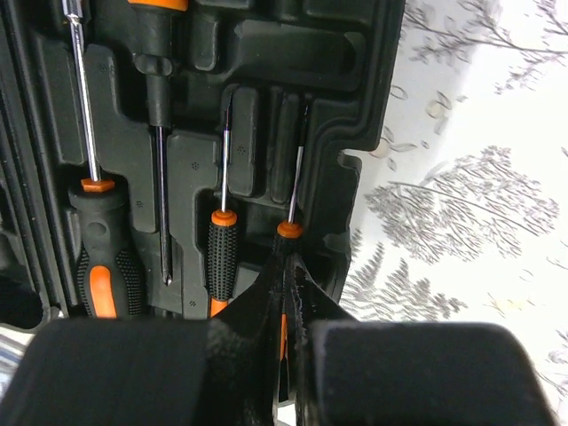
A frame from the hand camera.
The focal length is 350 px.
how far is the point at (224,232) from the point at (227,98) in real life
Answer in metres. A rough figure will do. ~0.05 m
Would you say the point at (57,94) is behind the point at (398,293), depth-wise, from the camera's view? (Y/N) N
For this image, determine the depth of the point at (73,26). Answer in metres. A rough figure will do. ~0.11 m
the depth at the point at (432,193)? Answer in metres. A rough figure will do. ~0.13 m
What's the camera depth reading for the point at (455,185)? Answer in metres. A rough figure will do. ~0.13 m
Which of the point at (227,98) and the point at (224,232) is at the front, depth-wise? the point at (227,98)
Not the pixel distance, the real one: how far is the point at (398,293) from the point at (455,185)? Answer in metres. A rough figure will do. ~0.06 m
